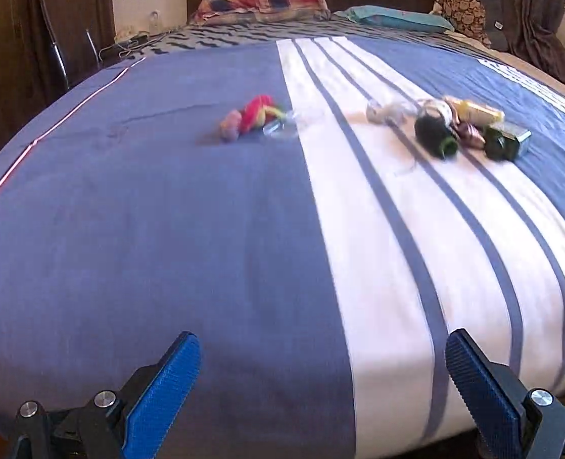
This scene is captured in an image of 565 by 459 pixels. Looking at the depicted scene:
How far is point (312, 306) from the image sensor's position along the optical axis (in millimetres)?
151

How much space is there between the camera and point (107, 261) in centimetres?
18.1

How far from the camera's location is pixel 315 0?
1.189 meters

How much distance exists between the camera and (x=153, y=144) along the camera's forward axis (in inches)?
11.55

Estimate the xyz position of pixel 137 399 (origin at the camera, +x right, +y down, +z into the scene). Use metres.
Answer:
(-0.042, 0.046, 0.071)

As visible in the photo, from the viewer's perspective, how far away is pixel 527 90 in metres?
0.568

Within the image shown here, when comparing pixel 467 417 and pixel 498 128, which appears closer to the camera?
pixel 467 417

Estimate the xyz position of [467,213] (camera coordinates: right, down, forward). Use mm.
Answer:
(126, -13, 187)

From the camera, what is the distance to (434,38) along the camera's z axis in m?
1.108

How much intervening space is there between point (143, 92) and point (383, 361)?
525 millimetres

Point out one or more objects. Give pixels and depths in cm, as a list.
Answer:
- barcode (507, 141): 23.1 cm
- cream wrapper (474, 110): 29.7 cm

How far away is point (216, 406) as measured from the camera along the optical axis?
13.3 cm

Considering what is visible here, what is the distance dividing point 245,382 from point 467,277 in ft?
0.431

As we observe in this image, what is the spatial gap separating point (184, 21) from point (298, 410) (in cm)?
206.5

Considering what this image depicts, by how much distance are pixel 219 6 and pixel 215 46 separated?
2.156 feet

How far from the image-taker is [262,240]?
0.184 m

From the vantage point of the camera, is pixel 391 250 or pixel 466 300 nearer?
pixel 466 300

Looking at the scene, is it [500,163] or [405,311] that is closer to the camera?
[405,311]
